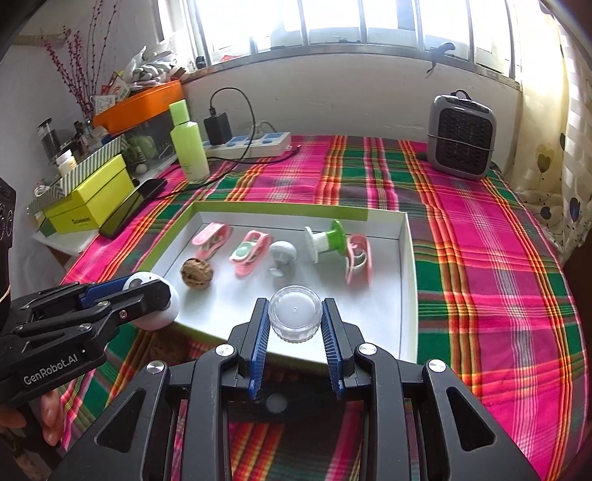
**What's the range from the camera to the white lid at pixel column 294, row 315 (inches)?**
4.4 inches

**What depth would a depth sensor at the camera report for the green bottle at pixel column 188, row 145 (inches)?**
13.4 inches

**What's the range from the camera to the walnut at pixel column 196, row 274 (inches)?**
7.7 inches

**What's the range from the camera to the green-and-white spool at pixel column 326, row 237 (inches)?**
8.0 inches

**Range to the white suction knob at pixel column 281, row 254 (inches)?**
8.2 inches

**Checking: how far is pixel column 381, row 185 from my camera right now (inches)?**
12.0 inches

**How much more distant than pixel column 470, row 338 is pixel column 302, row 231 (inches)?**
4.4 inches

